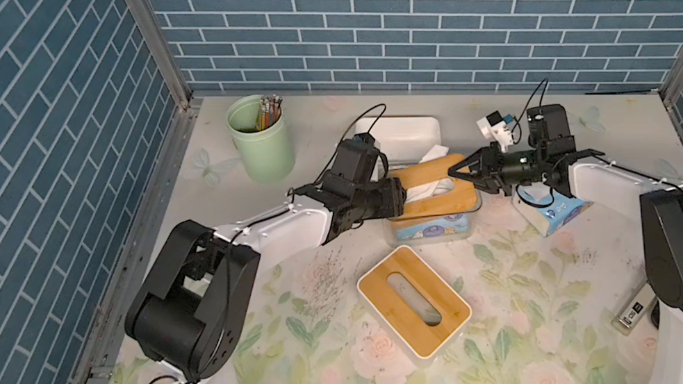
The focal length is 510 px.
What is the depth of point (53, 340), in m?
0.81
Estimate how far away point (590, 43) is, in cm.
116.5
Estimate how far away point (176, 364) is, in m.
0.48
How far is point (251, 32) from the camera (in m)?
1.13
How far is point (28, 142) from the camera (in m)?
0.76
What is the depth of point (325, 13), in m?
1.09
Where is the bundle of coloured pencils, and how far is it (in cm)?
(269, 107), 95.8 cm
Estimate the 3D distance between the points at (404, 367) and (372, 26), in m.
0.68
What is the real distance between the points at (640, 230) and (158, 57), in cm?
104.5
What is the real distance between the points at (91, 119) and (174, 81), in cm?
31.8
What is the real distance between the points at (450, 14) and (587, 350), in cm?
69.9
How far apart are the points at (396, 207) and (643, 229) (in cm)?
38.9
